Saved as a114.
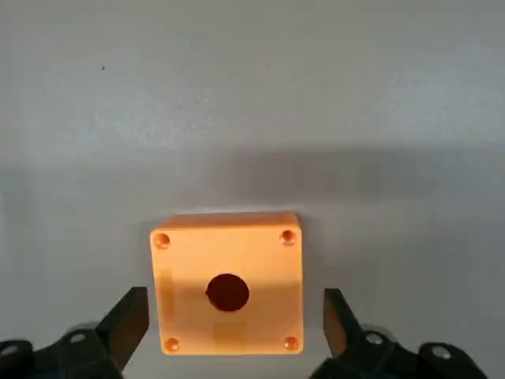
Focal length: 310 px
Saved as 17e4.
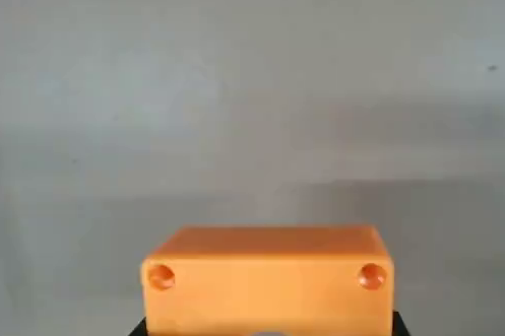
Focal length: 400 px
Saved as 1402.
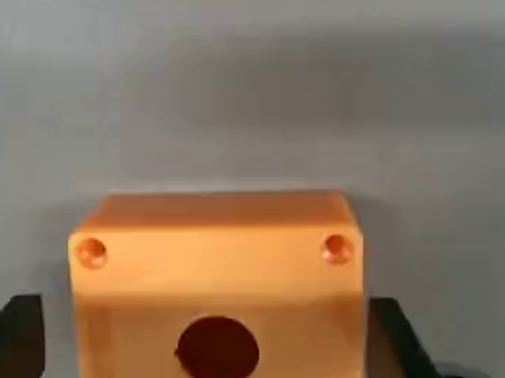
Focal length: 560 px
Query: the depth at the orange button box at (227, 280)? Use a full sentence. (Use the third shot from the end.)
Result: The camera sees the orange button box at (227, 280) at a depth of 16.2 cm.
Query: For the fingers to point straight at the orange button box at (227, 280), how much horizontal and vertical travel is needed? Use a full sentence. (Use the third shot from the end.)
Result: Lining the jaws up with the orange button box at (227, 280) requires a translation of 0.6 cm to the left and 0.4 cm up.
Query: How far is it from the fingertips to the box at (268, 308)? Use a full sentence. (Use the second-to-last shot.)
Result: The straight-line distance between the gripper tips and the box at (268, 308) is 4.0 cm.
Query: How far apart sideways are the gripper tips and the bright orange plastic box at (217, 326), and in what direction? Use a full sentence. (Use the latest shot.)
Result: Measured left/right from the fingertips, the bright orange plastic box at (217, 326) sits 0.3 cm to the right.
